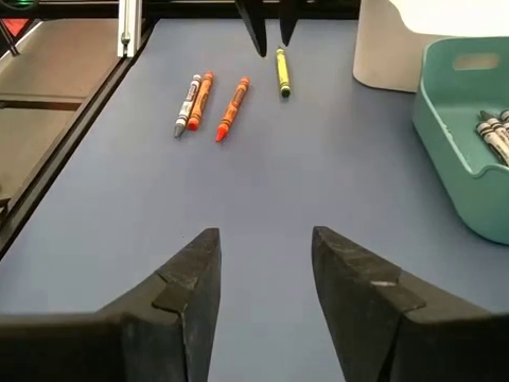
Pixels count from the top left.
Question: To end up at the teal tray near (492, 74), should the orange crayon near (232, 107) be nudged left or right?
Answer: right

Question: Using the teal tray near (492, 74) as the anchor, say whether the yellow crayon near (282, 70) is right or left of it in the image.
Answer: left

